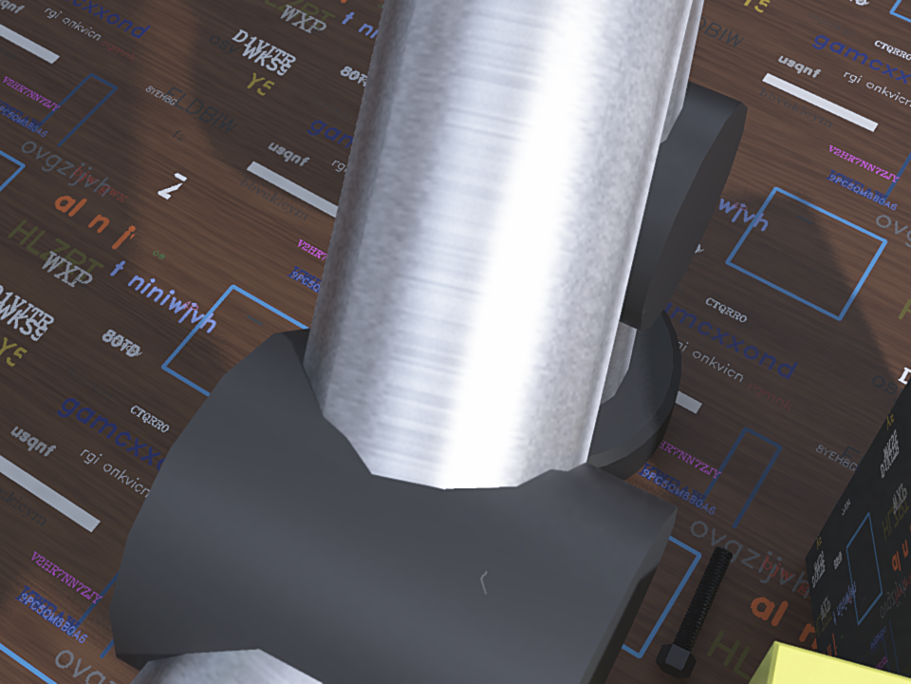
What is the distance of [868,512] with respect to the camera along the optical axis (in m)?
0.470

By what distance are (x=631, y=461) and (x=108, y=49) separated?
348 mm

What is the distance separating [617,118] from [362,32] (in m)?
0.464

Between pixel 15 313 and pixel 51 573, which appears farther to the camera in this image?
pixel 15 313

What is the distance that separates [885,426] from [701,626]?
13.0 centimetres

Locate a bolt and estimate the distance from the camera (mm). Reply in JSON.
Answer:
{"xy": [701, 601], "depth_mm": 540}

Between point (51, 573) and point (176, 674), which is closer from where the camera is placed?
point (176, 674)

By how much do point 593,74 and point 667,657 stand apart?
32.3 centimetres

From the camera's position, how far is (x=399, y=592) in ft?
0.811

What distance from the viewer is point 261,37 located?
2.308 ft

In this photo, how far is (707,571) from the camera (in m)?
0.547

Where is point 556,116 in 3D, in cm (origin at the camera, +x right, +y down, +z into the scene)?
(1.9, -4.2, 25.6)

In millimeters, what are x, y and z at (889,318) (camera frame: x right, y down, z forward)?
(195, -10, 616)

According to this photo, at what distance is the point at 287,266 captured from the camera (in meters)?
0.632

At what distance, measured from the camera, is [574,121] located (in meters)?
0.257

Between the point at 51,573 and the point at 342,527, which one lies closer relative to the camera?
the point at 342,527

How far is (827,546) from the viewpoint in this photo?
1.714 ft

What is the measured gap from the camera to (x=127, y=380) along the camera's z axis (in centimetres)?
60.3
